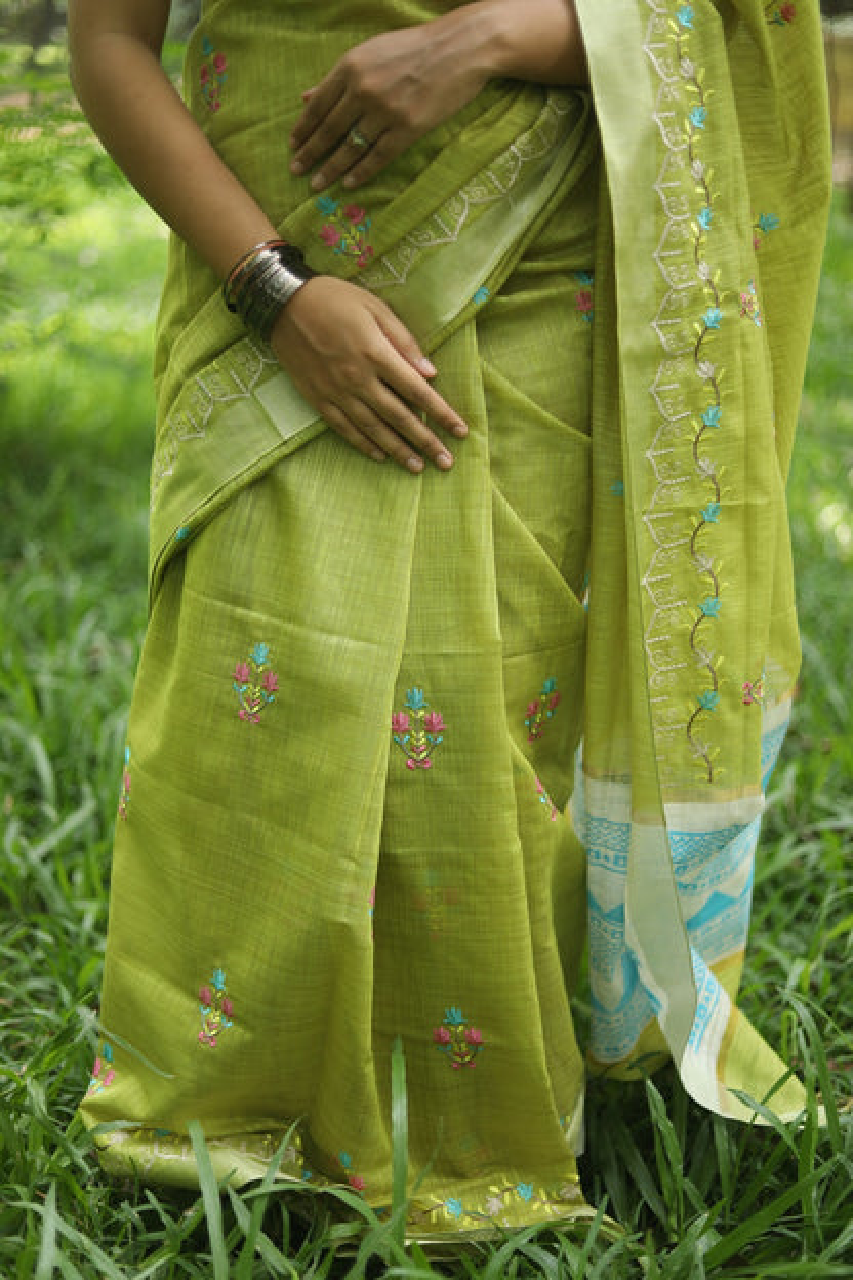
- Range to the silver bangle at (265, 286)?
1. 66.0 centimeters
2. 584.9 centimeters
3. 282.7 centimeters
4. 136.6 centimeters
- 4
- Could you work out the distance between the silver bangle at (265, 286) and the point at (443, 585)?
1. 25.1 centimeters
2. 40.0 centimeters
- 1
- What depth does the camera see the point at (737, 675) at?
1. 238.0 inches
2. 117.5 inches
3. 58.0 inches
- 3
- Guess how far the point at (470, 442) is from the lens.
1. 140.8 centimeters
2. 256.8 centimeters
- 1
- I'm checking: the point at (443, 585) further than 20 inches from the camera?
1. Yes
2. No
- 1
